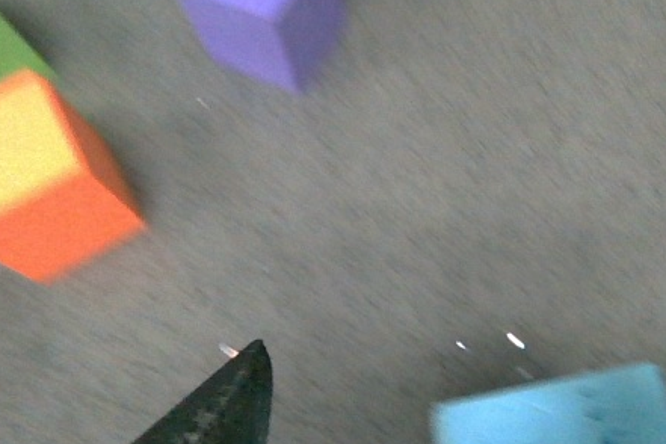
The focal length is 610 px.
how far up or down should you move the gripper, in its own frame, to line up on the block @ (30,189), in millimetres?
down by 33 millimetres
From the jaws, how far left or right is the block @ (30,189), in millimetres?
left by 170 millimetres
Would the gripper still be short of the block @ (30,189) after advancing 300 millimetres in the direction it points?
no
